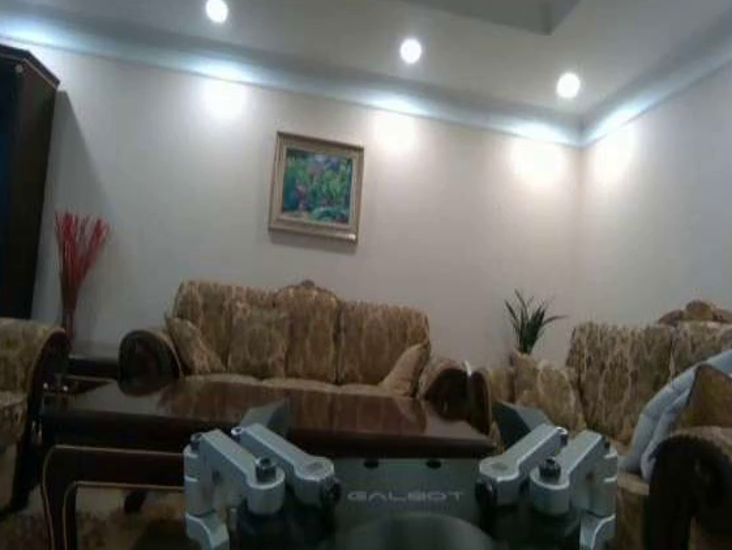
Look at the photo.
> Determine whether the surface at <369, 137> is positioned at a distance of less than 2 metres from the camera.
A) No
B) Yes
A
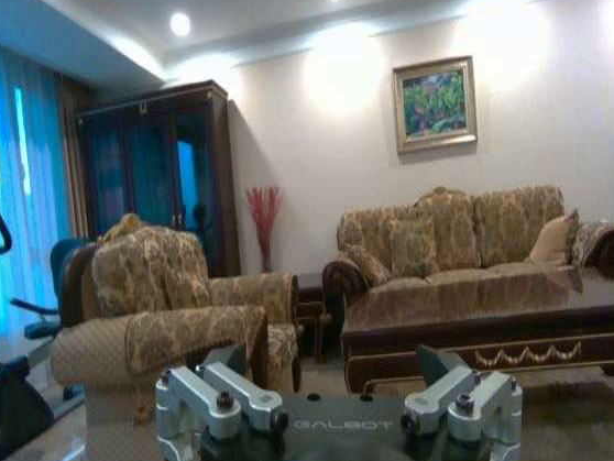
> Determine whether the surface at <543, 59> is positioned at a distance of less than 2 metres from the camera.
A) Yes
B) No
B
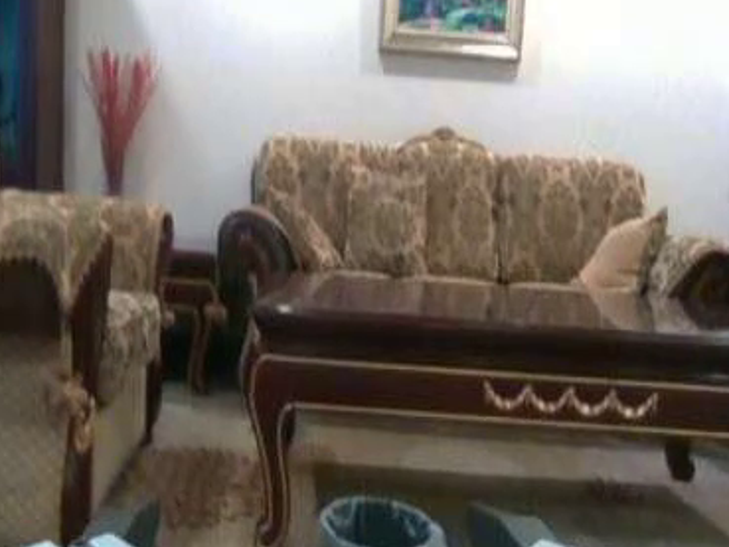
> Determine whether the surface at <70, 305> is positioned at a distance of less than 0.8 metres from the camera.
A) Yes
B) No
B
